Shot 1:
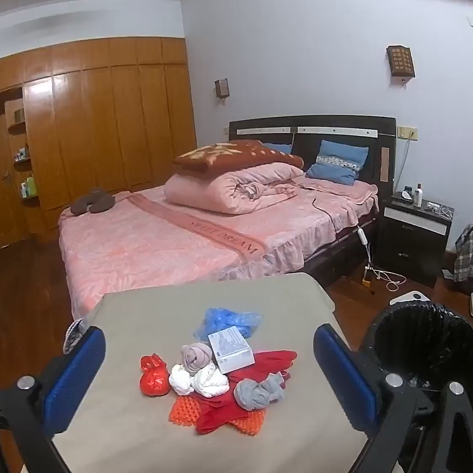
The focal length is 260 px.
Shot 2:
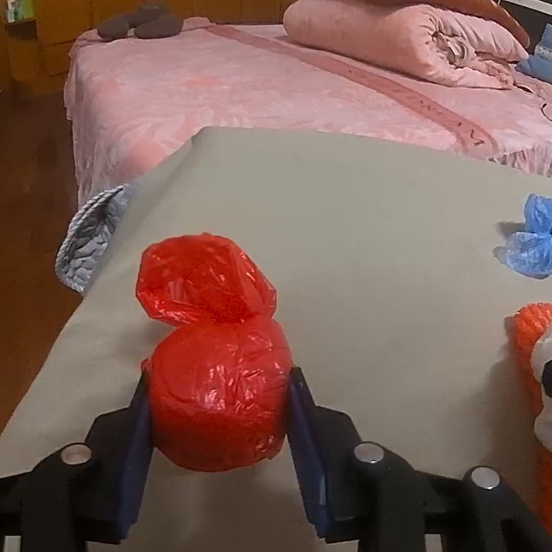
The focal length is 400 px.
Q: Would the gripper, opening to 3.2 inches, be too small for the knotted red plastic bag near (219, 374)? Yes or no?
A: No
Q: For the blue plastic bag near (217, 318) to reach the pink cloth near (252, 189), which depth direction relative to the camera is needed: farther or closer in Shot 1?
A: Farther
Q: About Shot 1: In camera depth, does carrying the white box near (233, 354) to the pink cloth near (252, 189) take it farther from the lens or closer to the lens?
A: Farther
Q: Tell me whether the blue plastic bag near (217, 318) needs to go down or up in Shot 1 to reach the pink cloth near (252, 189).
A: Up
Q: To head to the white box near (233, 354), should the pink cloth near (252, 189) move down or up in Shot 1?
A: Down
